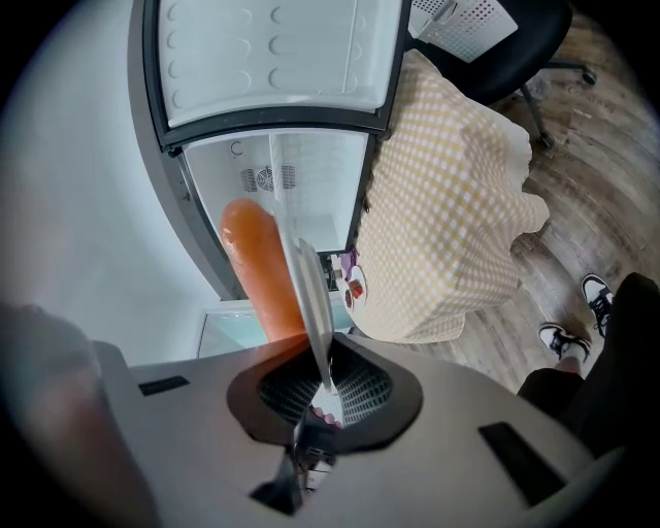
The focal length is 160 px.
distance camera the carrot @ <259, 269> 3.6 inches
Report the depth value at the surface at <431, 188>. 7.9 inches
Which one is more distant from the lens: the surface at <414, 221> or the surface at <439, 329>? the surface at <439, 329>
How far away from the viewer does the surface at <199, 342> sit? 56.0 inches
How far away does the surface at <419, 225> sit from the point where this was shot? 9.5 inches
From this vantage point, how far off is the surface at <229, 299>? 76.6 inches
